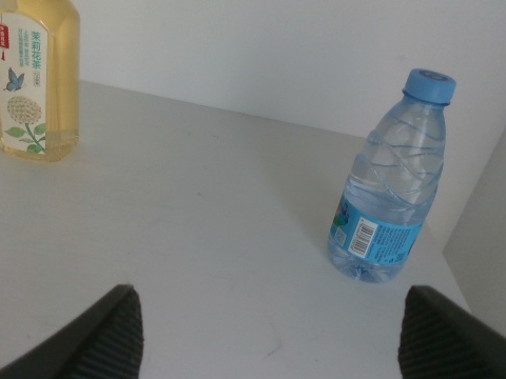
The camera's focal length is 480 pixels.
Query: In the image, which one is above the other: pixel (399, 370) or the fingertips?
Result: the fingertips
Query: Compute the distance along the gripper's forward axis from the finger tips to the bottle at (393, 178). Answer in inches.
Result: 9.0 inches
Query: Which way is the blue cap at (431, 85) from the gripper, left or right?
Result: right
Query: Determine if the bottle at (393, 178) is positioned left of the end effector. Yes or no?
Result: no
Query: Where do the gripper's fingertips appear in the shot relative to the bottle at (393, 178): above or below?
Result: below
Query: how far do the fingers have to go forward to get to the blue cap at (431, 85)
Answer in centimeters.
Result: 22.1 centimeters
